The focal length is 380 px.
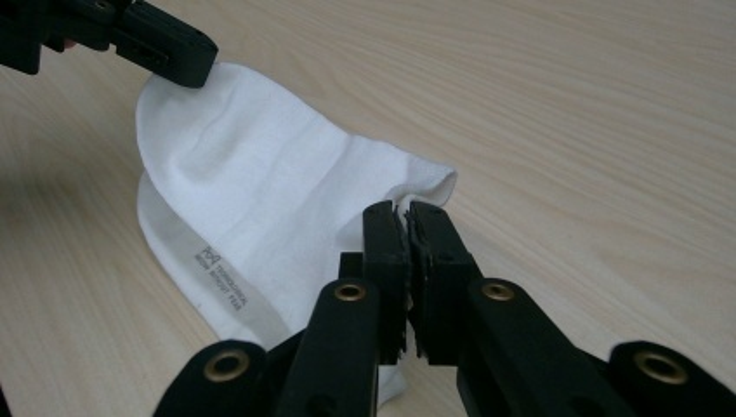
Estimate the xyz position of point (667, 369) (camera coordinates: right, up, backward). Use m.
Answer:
(0.045, -0.024, -0.055)

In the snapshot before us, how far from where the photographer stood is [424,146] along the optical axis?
0.237 metres

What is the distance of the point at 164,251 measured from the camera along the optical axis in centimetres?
20.6

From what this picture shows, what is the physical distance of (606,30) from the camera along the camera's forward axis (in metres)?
0.287

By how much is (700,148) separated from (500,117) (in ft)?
0.372

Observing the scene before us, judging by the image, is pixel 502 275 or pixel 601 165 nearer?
pixel 502 275

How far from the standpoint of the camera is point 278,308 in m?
0.138

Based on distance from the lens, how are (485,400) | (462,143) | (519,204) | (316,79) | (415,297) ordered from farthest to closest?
(316,79) → (462,143) → (519,204) → (415,297) → (485,400)

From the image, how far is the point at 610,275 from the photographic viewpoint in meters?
0.181

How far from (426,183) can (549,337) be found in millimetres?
77

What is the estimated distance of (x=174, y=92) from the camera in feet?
0.605

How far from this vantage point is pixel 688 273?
17.8cm

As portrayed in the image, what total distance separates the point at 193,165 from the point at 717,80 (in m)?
0.328

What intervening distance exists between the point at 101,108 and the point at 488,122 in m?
0.289

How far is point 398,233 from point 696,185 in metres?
0.209

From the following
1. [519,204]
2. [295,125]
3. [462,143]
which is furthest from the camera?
[462,143]

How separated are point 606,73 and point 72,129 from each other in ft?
1.278

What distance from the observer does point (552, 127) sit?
23.7 cm

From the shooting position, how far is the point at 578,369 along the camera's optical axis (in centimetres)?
5.2

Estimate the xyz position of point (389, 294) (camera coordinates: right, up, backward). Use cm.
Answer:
(0.5, -1.8, -8.0)

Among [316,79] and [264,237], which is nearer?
[264,237]

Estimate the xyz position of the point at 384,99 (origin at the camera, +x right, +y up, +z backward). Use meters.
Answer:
(0.013, 0.077, -0.264)

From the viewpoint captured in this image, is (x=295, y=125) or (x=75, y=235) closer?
(x=295, y=125)
